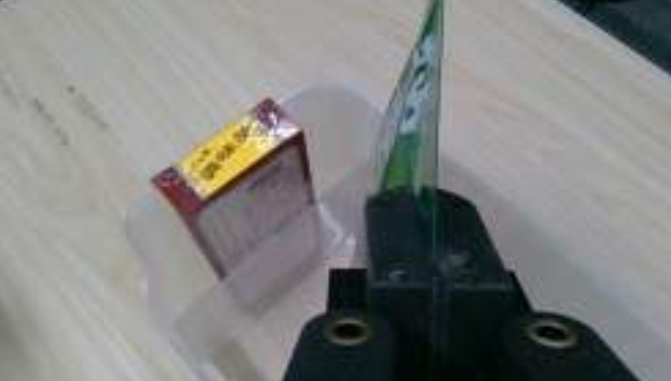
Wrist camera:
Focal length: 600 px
the spot at pixel [538, 61] distance from lens: 16 inches.
foreground pick, the spot at pixel [264, 91] vs the spot at pixel [310, 341]: The spot at pixel [310, 341].
point-to-point distance the spot at pixel [242, 324]–the spot at pixel [264, 91]: 6 inches.
the spot at pixel [472, 53] distance from lens: 16 inches.
the spot at pixel [220, 135] → the spot at pixel [538, 61] length: 10 inches.
the spot at pixel [220, 135] or the spot at pixel [4, 308] in front: The spot at pixel [220, 135].
